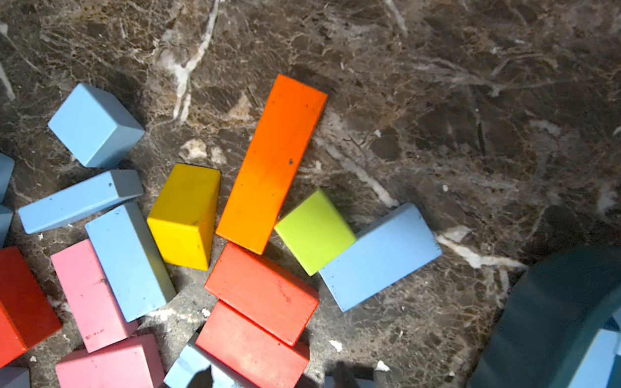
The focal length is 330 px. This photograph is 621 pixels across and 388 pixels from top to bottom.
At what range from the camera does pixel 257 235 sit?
18.3 centimetres

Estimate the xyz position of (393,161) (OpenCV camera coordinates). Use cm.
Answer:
(4.5, -1.7, 19.5)

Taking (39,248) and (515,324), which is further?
(39,248)

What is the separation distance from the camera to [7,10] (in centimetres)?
18.8

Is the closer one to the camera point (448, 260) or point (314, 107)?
point (314, 107)

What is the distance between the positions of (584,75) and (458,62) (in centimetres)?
6.2

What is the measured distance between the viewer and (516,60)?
0.191 m

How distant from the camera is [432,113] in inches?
7.60

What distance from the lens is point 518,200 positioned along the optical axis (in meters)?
0.196

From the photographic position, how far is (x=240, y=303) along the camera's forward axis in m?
0.184

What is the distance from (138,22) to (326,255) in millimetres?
167

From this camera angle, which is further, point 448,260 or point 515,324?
point 448,260

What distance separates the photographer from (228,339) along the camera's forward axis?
18.6cm

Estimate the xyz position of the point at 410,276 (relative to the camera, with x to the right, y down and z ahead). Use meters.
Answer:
(0.055, 0.044, 0.200)

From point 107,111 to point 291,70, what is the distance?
0.337 feet

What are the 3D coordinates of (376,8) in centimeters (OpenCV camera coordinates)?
(3.5, -9.4, 18.9)

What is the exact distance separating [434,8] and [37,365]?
0.321 metres

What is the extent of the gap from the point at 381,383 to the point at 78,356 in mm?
185

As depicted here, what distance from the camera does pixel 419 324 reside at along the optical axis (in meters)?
0.202

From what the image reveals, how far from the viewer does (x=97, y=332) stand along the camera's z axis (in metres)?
0.186
